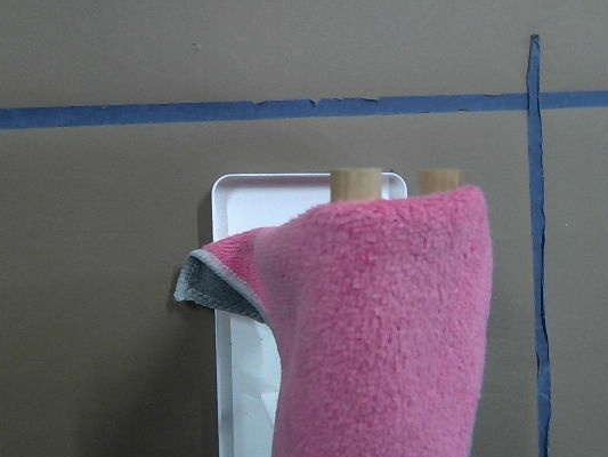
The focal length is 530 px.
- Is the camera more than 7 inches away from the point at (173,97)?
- Yes.
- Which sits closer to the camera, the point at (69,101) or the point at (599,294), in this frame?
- The point at (69,101).
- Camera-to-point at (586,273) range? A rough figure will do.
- 13 inches.
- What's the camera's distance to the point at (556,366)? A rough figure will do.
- 13 inches.
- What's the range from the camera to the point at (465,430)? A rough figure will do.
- 6 inches.
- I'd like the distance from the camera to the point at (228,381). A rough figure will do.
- 11 inches.
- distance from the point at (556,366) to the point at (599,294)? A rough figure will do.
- 2 inches.
